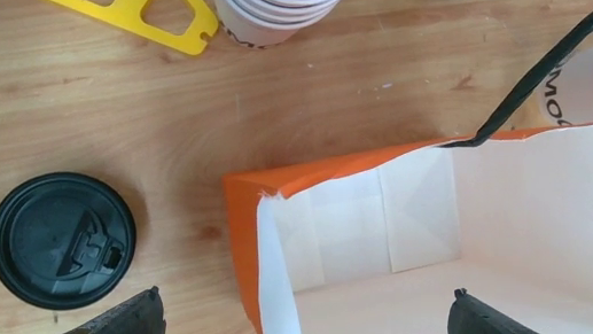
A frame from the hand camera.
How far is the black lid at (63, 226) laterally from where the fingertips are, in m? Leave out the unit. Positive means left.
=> 0.170
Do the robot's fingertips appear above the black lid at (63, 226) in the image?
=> no
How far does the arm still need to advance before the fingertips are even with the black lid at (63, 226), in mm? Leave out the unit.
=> 142
